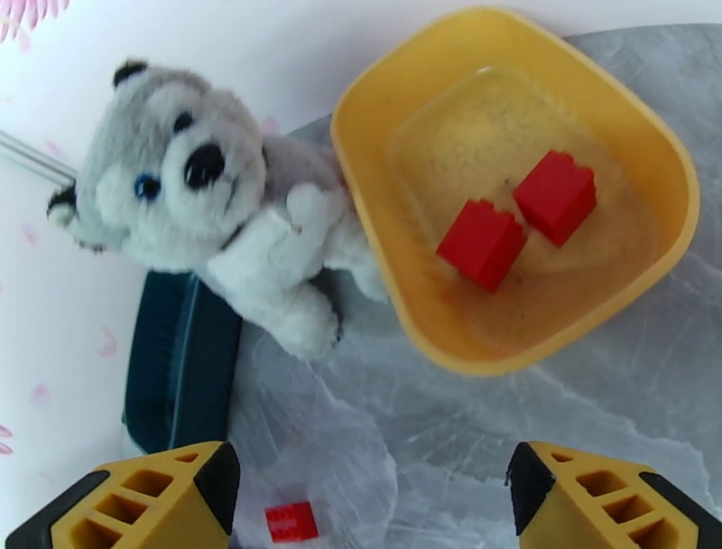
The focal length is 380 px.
Input: If the left and right halves of the photo were swapped, would the plush husky end up in the right half? Format: JSON
Output: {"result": "yes"}
Input: Splitting the photo into two halves along a vertical line through the gripper, is the plush husky missing from the right or left part? Format: JSON
Output: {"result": "right"}
